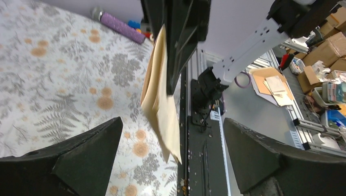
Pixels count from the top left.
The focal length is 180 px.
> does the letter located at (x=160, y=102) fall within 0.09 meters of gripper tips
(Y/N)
Y
